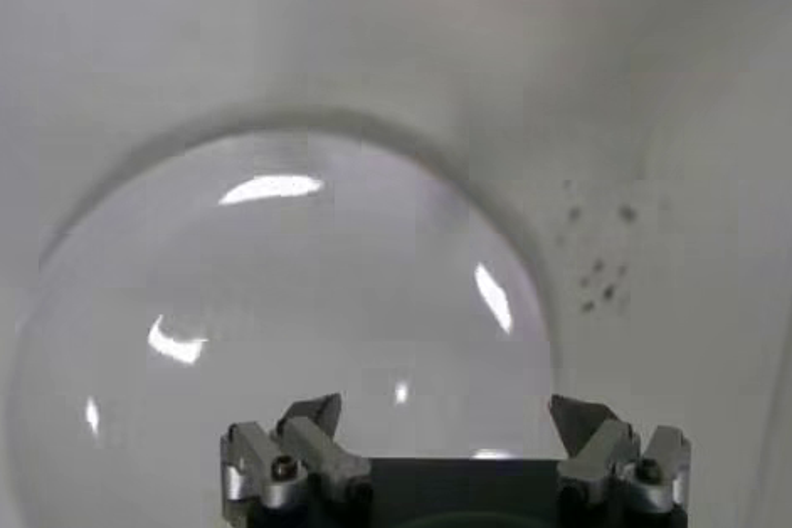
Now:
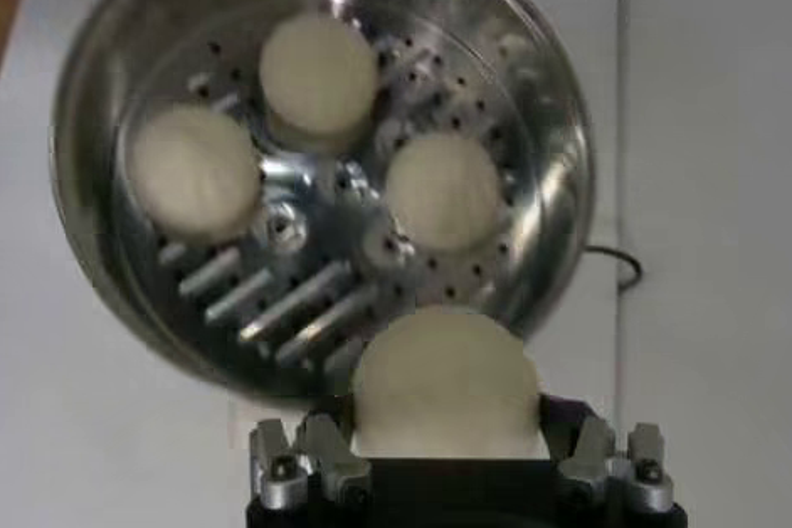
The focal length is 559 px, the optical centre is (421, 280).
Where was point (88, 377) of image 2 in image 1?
out of view
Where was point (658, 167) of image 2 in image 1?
out of view
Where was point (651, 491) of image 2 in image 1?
on the gripper
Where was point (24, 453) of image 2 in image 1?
out of view
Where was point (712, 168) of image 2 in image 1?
out of view
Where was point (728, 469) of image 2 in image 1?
out of view
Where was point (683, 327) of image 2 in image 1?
out of view
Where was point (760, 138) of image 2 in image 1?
out of view
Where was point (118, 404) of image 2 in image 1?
out of view
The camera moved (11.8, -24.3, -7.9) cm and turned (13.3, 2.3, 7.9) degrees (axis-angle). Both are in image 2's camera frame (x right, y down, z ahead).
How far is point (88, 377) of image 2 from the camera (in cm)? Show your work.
In image 1: out of view, so can't triangulate
Estimated depth ≈ 45.5 cm
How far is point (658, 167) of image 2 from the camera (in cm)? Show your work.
In image 1: out of view, so can't triangulate
Estimated depth ≈ 61.1 cm
